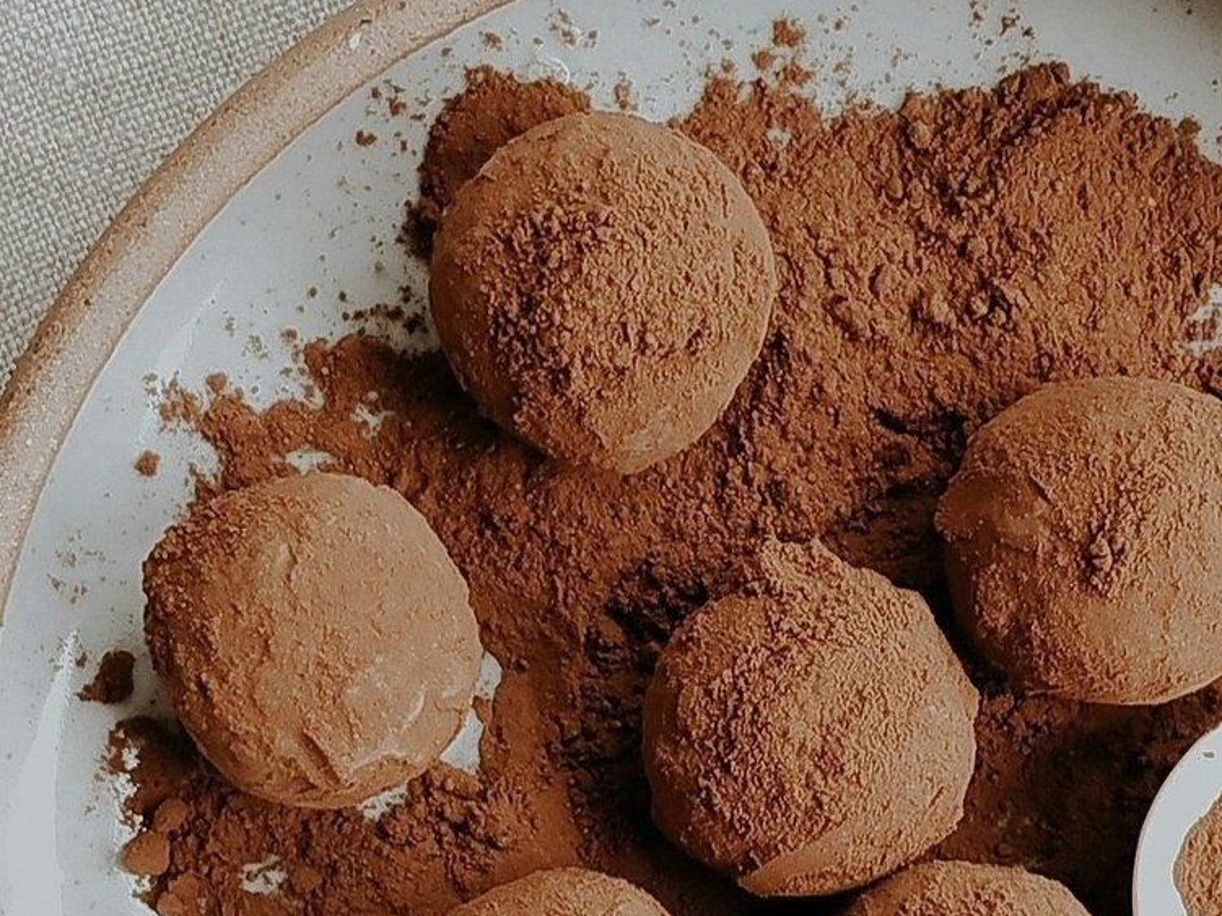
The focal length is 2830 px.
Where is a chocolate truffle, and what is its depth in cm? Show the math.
Position in the image: (602, 288)
Opposite edges: (583, 113), (622, 471)
Apparent span = √((622 - 583)² + (471 - 113)²) = 360 px
Physical span ≈ 2.8 cm
Depth = focal length · physical span / apparent span = 2830 · 2.8 / 360 = 22.0 cm
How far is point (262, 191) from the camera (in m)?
0.234
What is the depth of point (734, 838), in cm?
22.0
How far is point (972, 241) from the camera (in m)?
0.237
